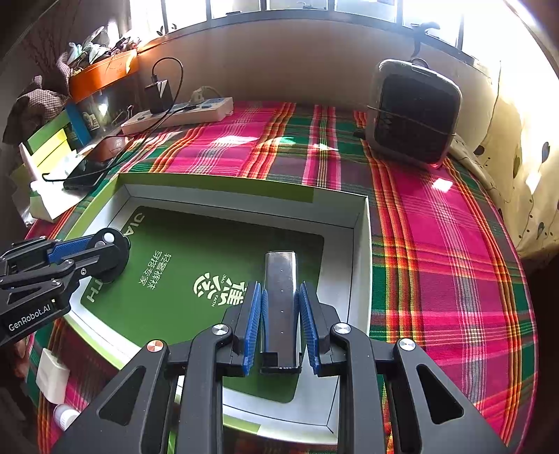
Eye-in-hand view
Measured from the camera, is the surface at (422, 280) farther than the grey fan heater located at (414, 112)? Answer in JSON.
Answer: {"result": false}
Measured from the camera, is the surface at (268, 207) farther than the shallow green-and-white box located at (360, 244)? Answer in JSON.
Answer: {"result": true}
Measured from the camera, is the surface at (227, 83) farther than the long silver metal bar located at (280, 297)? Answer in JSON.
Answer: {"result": true}
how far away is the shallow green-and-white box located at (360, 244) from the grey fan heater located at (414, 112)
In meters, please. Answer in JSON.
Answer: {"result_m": 0.186}
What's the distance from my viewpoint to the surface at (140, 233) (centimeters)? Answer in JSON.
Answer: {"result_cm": 16.7}
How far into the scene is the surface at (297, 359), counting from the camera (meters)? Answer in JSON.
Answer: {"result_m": 0.099}
